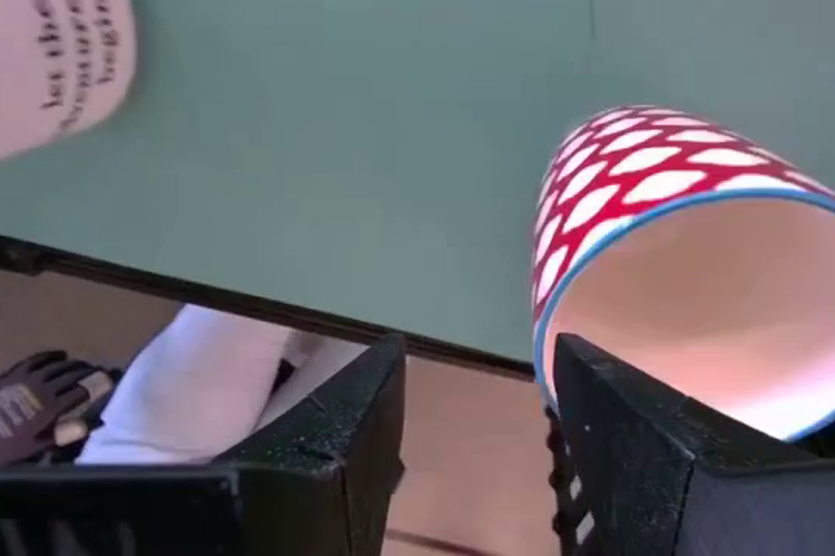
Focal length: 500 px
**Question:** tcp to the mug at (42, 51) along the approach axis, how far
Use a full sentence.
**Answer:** The fingertips would draw even with the mug at (42, 51) after a forward move of 77 mm.

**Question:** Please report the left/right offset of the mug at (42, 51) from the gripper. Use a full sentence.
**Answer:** The TCP must translate sideways to align with the mug at (42, 51), by 140 mm to the left.

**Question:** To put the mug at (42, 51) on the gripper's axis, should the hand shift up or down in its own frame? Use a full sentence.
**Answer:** To aim directly at the mug at (42, 51), the end effector must shift, in its own frame, up.

